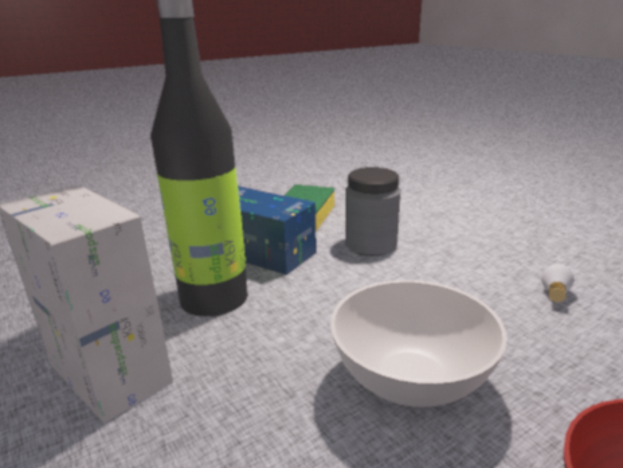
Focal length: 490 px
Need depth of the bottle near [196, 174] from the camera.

45.5 cm.

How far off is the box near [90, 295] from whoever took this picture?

35.1 cm.

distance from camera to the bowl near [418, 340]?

46.0 cm.

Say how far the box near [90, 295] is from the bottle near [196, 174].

15.2 cm.

